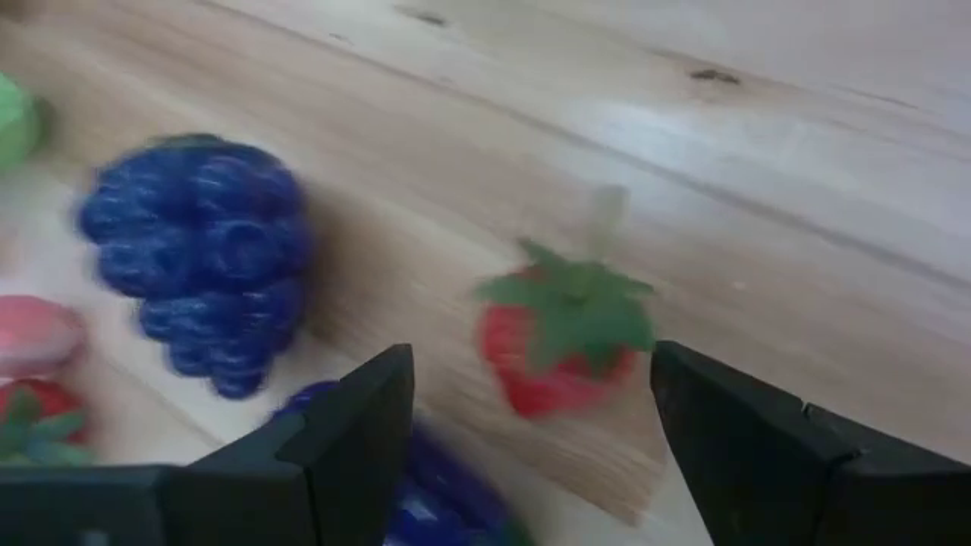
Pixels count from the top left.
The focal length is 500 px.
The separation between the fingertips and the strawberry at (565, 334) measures 0.9 centimetres.
